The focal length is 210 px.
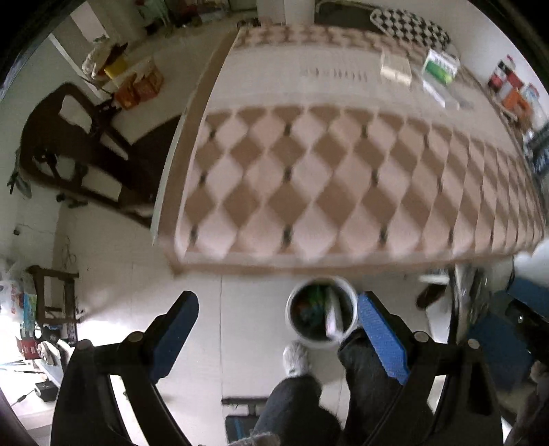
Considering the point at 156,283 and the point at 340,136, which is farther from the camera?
the point at 156,283

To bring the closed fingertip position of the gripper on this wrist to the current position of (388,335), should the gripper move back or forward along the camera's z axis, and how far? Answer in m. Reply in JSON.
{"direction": "back", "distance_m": 0.054}

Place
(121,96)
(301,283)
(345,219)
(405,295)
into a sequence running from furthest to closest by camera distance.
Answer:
(121,96), (405,295), (301,283), (345,219)

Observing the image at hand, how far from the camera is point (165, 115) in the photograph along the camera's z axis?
134.8cm

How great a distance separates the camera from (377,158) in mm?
268

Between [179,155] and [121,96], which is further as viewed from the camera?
[121,96]

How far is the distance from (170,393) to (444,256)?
4.479 feet

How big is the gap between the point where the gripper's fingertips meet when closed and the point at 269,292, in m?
0.855

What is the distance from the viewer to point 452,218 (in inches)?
9.36

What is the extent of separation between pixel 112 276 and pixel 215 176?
4.345ft

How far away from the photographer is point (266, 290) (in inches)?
37.51

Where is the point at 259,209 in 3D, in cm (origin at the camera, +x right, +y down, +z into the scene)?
(-2.2, -2.7, 25.9)

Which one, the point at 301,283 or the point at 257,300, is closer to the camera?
the point at 301,283

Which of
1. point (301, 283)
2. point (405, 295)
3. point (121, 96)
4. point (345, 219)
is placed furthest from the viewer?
point (121, 96)

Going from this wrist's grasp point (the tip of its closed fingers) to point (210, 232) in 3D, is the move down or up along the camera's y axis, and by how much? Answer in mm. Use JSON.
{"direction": "up", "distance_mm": 34}

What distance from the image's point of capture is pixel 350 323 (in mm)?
646

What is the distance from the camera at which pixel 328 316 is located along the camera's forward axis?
68.2cm

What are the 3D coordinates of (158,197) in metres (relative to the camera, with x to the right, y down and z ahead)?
(-0.179, -0.052, 0.278)

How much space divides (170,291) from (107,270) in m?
0.588

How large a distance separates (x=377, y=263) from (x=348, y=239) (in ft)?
0.206

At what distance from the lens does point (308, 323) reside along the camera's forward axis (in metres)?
0.780

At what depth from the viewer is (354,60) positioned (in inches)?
13.39

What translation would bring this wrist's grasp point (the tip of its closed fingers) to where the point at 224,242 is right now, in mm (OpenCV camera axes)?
(-66, -21, 128)

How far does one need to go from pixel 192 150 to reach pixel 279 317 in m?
0.824

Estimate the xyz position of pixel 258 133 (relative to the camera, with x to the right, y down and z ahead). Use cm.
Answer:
(-2.8, -14.8, 29.1)

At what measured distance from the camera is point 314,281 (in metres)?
0.716

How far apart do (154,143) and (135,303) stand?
902 millimetres
